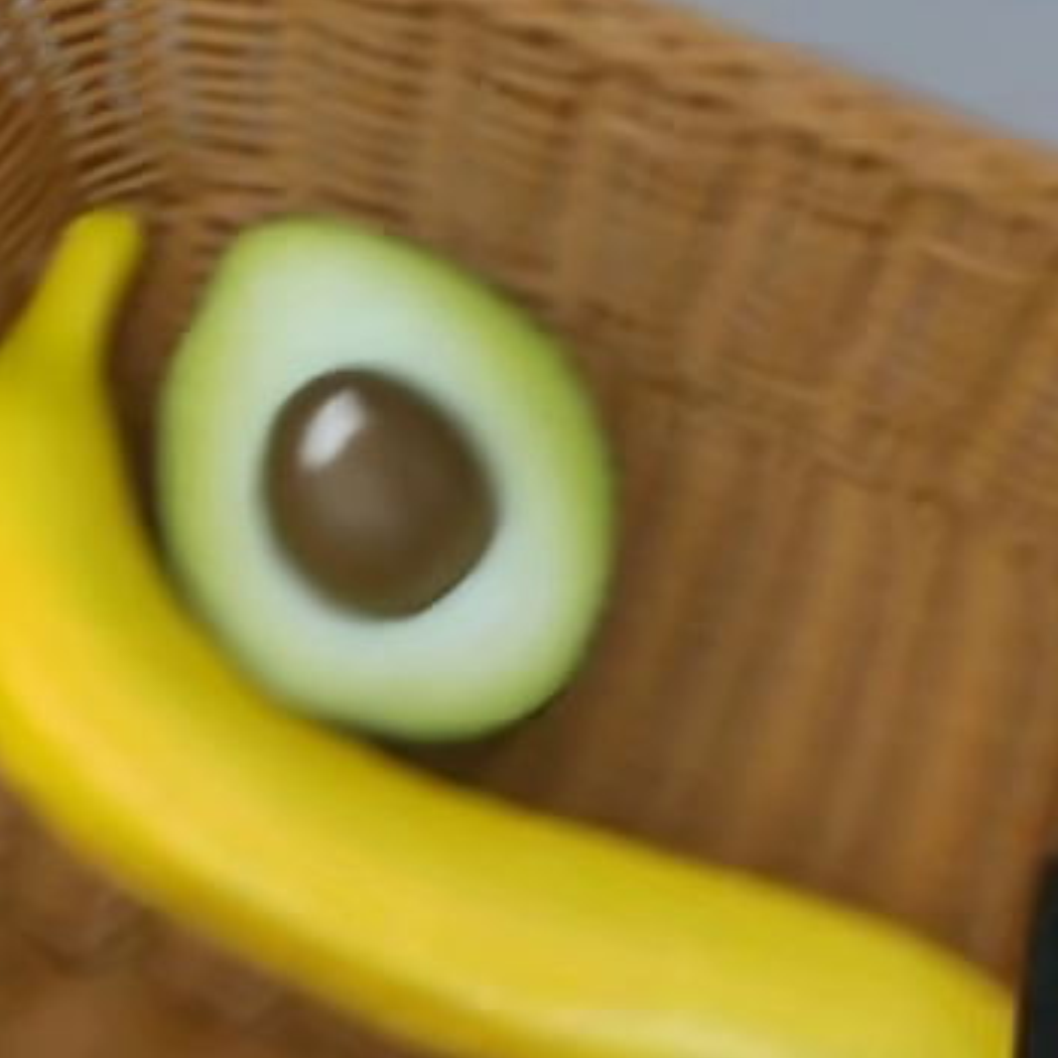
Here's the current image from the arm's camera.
In this picture, the halved avocado is positioned, with respect to the banana, to the left.
The banana is the target; the vertical direction the halved avocado needs to travel in the image is down.
Taking the light orange-brown basket at (923, 373) as reference, the banana appears on the left side in the photo.
The vertical direction in the picture that takes the light orange-brown basket at (923, 373) to the banana is down.
